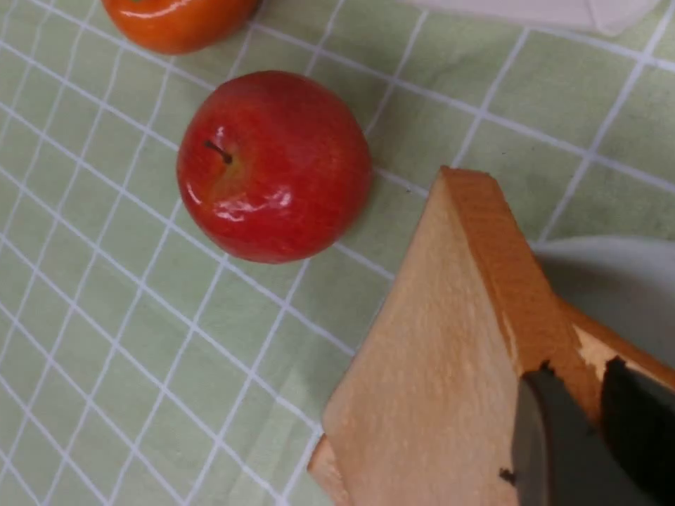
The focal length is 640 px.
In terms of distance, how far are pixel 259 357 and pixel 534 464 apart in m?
0.248

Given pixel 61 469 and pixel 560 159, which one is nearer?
pixel 560 159

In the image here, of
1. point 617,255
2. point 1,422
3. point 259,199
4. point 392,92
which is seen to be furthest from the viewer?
point 1,422

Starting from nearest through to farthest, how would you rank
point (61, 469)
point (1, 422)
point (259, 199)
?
point (259, 199)
point (61, 469)
point (1, 422)

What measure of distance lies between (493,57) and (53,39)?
33.6 cm

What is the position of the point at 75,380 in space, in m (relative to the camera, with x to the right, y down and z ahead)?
(-0.165, 0.080, 0.399)

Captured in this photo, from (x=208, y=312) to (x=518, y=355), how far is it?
25.6cm

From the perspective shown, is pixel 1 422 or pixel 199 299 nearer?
pixel 199 299

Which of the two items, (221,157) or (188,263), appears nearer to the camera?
(221,157)

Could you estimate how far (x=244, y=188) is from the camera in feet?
0.811

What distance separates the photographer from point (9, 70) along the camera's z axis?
19.24 inches

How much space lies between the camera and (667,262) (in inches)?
8.63

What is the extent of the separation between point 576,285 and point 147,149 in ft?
0.873

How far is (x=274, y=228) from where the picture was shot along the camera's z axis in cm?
25.3

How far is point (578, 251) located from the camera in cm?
23.2

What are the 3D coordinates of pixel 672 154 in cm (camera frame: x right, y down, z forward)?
(12.0, -3.5, 23.3)

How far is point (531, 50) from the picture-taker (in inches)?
10.50

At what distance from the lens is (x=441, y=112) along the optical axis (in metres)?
0.285

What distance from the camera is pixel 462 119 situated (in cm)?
27.9

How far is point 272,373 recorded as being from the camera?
31.7 centimetres

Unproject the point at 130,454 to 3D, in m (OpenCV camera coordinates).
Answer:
(-0.119, 0.116, 0.364)

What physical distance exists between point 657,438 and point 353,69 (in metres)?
0.257

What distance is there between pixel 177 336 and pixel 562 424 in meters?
0.293
